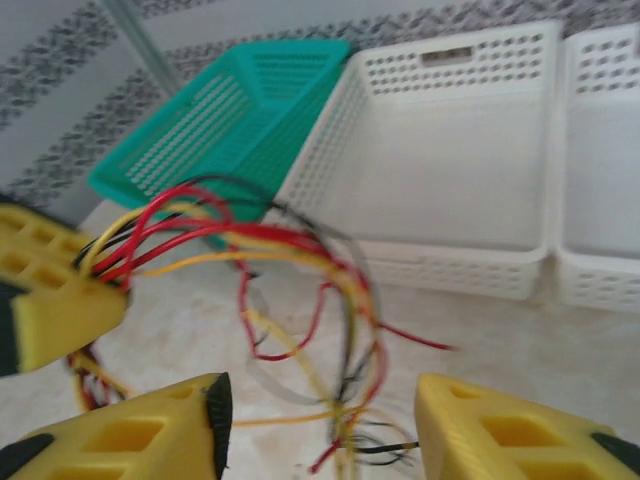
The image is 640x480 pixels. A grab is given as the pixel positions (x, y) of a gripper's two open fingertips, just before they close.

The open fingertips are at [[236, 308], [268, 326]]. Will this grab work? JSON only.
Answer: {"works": false, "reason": "finger_hits_object"}

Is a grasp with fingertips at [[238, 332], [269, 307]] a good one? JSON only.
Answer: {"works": true}

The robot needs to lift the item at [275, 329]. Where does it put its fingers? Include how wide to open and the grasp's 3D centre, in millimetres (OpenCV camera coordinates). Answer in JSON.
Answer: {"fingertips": [[237, 325], [268, 306]], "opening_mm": 40, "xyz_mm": [-73, 78, 431]}

